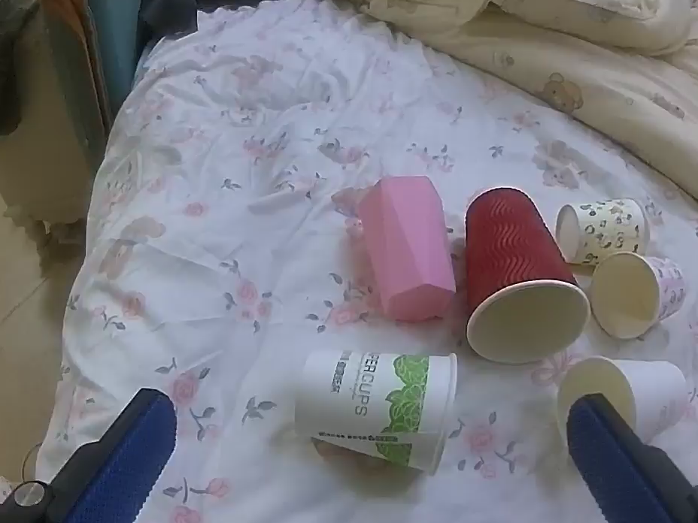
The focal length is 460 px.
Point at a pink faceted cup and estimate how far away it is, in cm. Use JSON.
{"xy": [409, 258], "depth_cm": 31.1}
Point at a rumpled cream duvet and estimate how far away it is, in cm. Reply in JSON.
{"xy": [668, 43], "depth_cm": 58.0}
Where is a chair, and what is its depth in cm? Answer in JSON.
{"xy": [89, 5], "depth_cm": 36.3}
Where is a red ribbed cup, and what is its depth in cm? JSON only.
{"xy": [521, 272], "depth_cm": 28.5}
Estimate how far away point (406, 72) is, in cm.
57.4
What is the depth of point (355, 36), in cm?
63.3
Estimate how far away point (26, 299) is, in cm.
81.2
